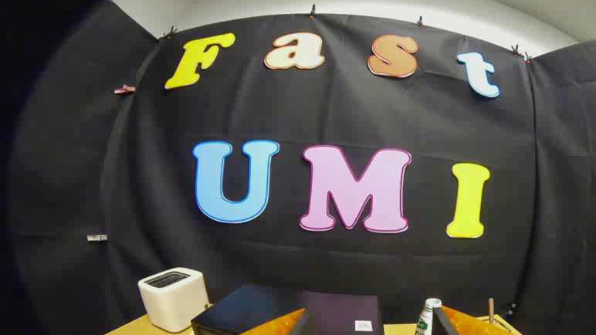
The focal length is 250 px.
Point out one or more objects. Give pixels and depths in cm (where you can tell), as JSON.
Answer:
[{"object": "small white bottle", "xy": [425, 330]}, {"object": "thin brown stick", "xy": [490, 309], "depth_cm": 38.1}, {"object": "white pop-up toaster", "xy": [174, 298], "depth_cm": 52.2}]

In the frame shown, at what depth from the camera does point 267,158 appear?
0.873m

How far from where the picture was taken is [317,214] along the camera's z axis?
0.817m

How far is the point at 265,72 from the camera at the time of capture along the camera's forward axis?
37.18 inches

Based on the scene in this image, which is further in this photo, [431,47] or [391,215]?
[431,47]

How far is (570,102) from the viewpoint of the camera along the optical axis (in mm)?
562

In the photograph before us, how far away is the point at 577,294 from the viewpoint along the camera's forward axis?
348mm

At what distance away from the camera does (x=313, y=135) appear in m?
0.872

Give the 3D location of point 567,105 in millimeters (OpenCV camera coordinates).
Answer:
(1075, -396, 586)

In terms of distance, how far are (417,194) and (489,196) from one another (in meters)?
0.314

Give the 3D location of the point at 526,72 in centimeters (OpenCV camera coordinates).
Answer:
(108.2, -65.2, 82.2)

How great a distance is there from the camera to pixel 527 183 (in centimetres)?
73.7

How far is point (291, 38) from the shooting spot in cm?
97.0

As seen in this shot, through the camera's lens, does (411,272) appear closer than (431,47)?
Yes

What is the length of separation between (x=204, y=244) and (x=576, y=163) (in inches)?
57.85

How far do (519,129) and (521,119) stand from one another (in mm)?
71

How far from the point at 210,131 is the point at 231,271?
57.6cm
